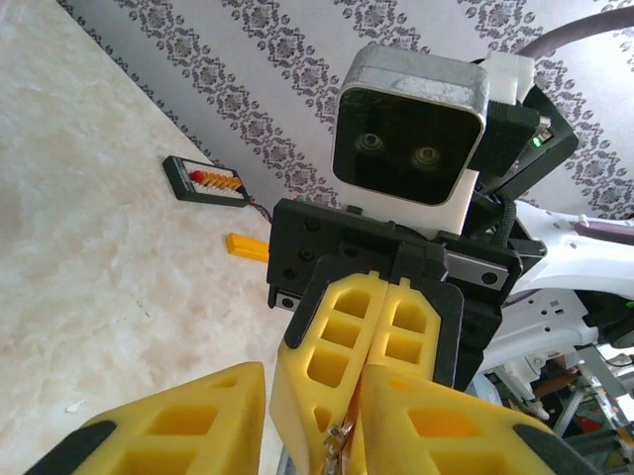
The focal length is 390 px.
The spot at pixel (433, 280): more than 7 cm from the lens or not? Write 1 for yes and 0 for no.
1
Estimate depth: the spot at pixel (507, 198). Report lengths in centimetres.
23.0 cm
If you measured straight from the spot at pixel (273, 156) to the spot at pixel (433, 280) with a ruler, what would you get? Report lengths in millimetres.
619 mm
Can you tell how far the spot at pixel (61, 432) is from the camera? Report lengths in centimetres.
29.5 cm
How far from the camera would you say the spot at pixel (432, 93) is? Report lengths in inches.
4.2 in
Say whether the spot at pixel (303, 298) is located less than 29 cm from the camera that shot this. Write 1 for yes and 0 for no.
1
